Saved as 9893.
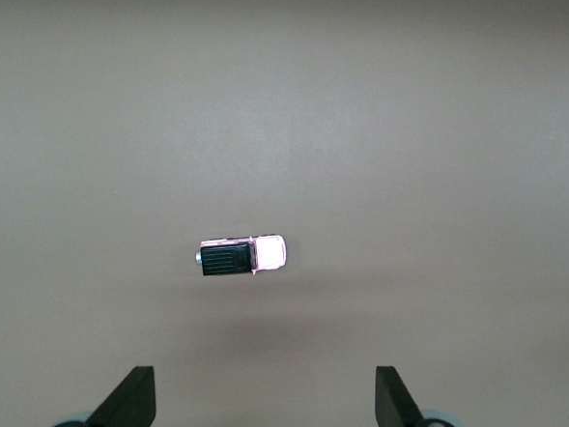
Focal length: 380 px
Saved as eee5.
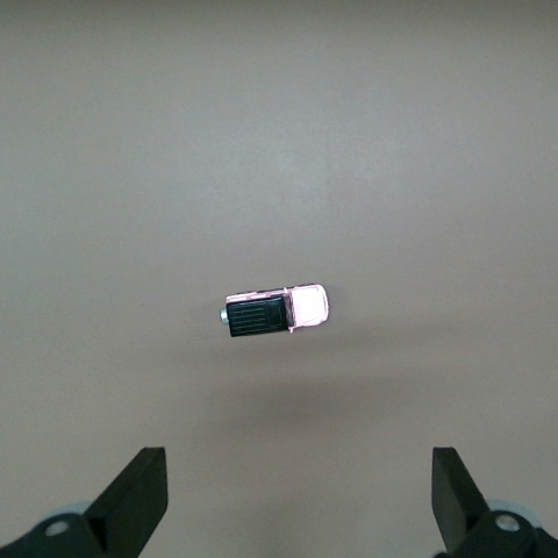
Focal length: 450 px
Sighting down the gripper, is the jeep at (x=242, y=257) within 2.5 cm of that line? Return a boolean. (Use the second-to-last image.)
false
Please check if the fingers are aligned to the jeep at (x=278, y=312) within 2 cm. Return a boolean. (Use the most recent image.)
false
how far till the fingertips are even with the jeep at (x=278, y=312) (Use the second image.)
38.0 cm
